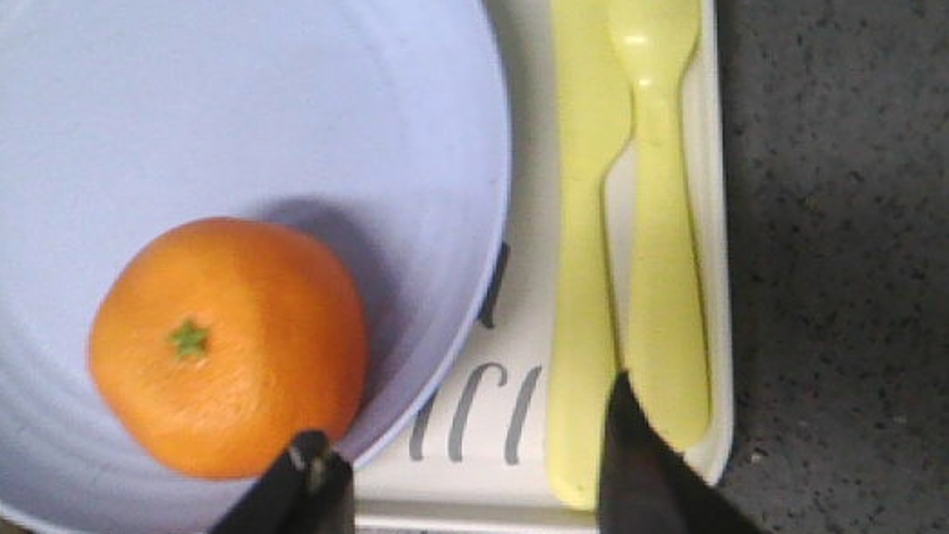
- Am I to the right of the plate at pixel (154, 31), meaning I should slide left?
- yes
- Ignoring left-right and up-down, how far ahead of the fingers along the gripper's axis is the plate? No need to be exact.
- roughly 210 mm
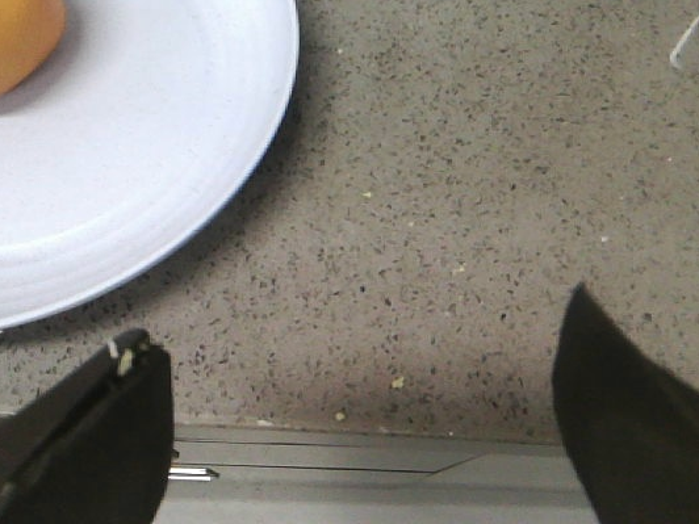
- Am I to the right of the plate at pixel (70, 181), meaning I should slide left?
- yes
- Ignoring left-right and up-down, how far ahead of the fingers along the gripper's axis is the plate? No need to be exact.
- roughly 137 mm
